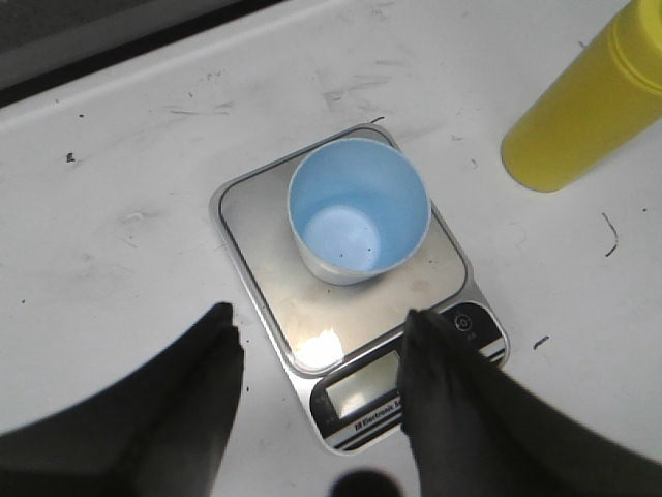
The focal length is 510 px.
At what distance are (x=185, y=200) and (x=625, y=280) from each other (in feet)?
1.124

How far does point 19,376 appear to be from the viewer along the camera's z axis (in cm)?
33.0

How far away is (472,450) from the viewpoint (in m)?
0.080

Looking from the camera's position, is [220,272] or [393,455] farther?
[220,272]

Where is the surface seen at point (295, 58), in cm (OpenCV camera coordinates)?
(-3.1, -14.1, 43.0)

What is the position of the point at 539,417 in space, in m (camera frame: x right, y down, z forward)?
(0.030, 0.028, 0.075)

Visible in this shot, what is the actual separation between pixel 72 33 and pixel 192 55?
90 mm

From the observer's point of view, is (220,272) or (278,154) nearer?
(220,272)

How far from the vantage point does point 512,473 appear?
0.223 feet

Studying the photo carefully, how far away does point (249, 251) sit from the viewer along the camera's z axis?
1.093 ft

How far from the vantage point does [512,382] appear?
0.281 feet

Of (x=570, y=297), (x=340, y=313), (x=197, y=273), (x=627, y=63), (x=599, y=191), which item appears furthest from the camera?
(x=599, y=191)

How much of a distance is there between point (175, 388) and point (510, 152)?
37.7 centimetres

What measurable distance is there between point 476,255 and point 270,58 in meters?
0.233

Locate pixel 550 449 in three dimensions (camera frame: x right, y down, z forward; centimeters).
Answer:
(2.8, 2.9, 6.6)

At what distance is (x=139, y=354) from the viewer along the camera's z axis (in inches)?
13.46

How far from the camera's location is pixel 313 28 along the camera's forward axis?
17.39 inches

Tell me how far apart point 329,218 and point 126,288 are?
0.491 ft

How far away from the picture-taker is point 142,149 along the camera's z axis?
15.35 inches

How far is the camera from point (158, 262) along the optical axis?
1.192 ft

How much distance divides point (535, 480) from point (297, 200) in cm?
22.8

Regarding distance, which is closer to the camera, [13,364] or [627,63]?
[627,63]

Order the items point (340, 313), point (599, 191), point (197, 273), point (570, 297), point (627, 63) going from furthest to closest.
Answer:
point (599, 191)
point (570, 297)
point (197, 273)
point (340, 313)
point (627, 63)
